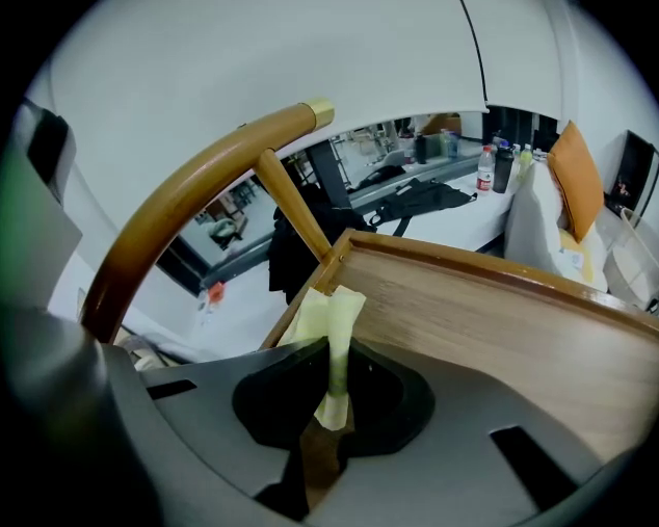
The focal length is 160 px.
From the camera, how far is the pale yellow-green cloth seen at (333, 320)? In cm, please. The camera is 9.9cm from the pale yellow-green cloth seen at (333, 320).
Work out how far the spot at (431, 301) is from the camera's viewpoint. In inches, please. Around 3.9in.
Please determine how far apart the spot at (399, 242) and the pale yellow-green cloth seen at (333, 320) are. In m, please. Roughly 0.084m in a straight line.
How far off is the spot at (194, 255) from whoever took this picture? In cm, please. Its depth is about 81.0cm.
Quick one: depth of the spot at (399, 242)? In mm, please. About 126mm.
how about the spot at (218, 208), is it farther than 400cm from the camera no
